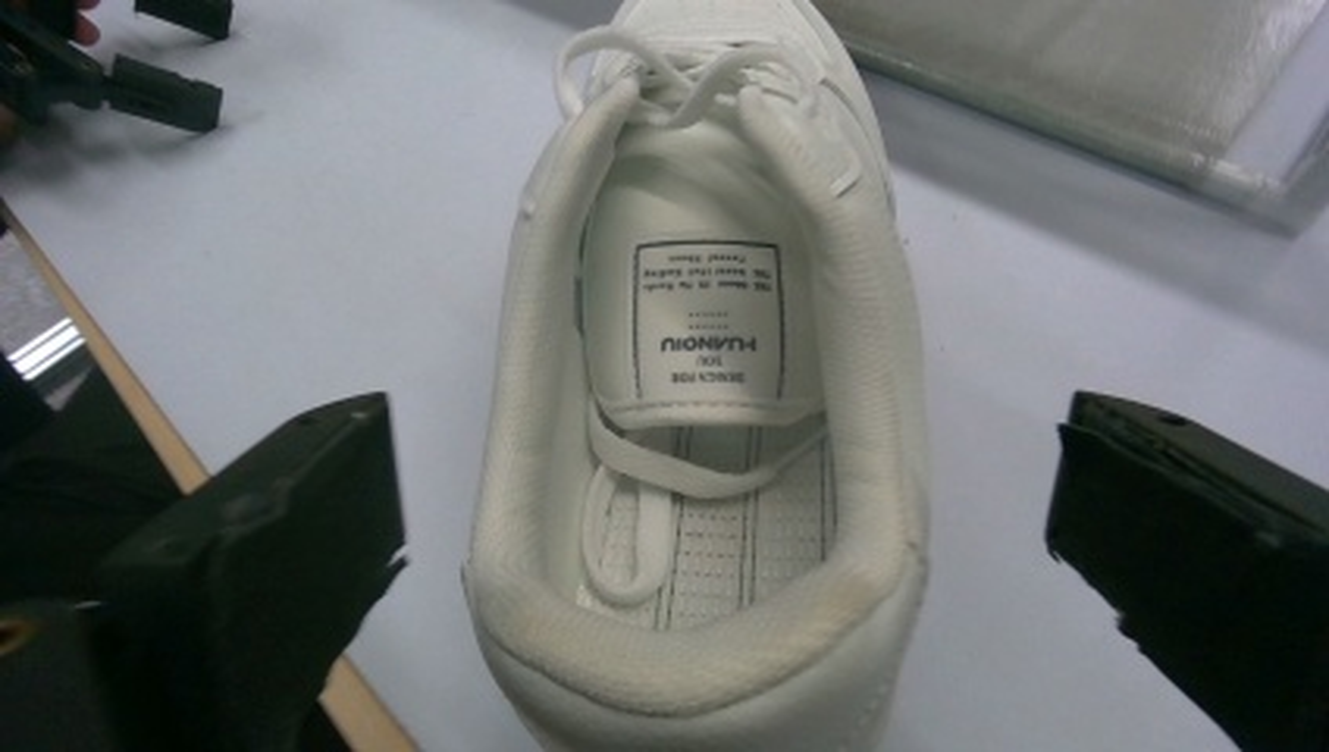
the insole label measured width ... 3 centimetres
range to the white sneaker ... 15 centimetres
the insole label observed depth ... 16 centimetres
